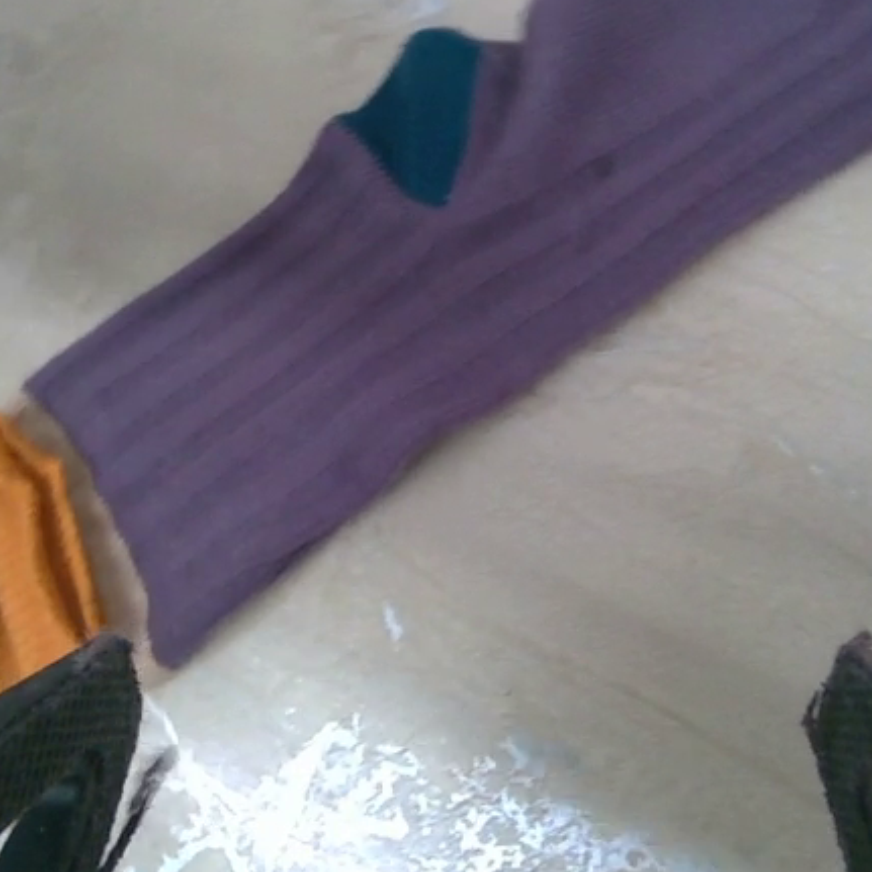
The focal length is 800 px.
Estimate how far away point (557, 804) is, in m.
0.167
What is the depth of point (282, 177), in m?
0.228
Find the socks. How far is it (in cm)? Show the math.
Location: (500, 282)
Opposite edges: (413, 35), (621, 319)
Size in the image = sqrt((621 - 413)^2 + (319 - 35)^2) = 352 px
True size: about 9.1 cm
Depth = focal length * true size / size in the image = 800 * 9.1 / 352 = 20.7 cm
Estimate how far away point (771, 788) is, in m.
0.159
